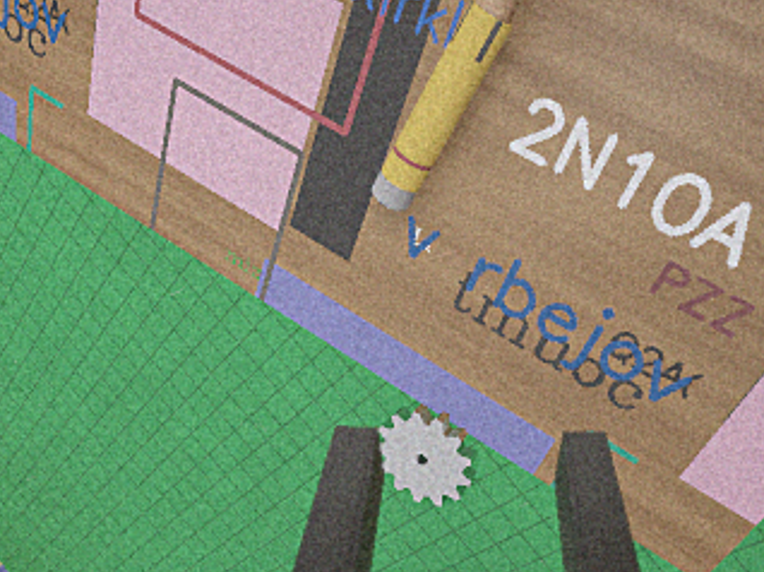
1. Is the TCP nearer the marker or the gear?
The marker.
